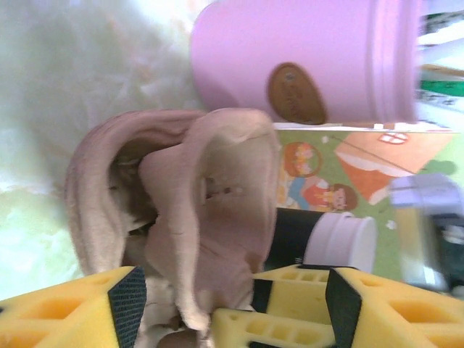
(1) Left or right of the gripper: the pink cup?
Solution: Right.
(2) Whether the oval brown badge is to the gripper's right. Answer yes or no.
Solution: Yes.
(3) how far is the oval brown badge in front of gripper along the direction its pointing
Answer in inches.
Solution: 4.8 in.
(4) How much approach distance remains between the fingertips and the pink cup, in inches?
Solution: 4.4 in.
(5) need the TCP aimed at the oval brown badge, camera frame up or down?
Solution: Up.
